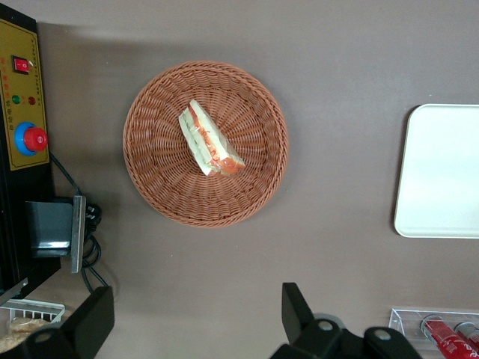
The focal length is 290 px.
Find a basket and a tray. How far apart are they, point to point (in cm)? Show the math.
Basket: pixel (168, 164), depth ≈ 56.2 cm
Tray: pixel (441, 172), depth ≈ 57.0 cm
Difference in the image plane ≈ 53.7 cm
Depth difference = 57.0 − 56.2 = 0.8 cm
Distance = √(difference in the image plane² + depth difference²) = √(53.7² + 0.8²) = 53.7 cm
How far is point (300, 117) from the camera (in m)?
0.553
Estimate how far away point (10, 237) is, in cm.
47.2
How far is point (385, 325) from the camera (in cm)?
65.2
